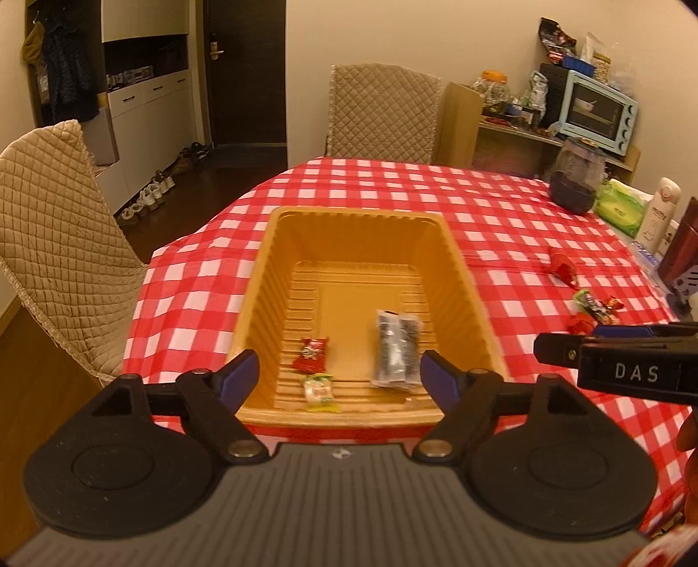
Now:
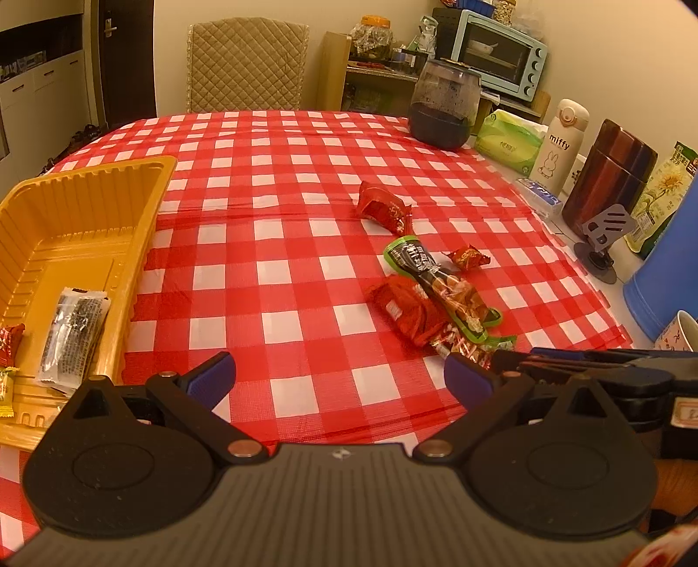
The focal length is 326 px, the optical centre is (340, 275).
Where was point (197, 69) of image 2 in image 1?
[340, 108]
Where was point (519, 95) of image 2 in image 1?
[615, 150]
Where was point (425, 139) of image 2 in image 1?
[563, 205]
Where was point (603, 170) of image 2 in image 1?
[688, 238]
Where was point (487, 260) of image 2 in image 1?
[622, 306]
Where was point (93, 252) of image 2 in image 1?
[370, 281]
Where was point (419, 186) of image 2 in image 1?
[572, 249]
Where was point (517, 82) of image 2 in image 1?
[613, 137]
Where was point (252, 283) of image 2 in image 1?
[505, 315]
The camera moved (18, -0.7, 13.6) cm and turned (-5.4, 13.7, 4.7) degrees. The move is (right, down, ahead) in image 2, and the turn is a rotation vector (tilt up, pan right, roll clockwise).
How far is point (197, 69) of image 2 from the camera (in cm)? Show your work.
Match in image 1: (340, 108)
Lens distortion: too large to triangulate
Estimated depth ≈ 88.2 cm
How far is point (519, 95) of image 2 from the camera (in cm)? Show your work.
Match in image 1: (615, 150)
Lens distortion: too large to triangulate
Estimated depth ≈ 107.2 cm
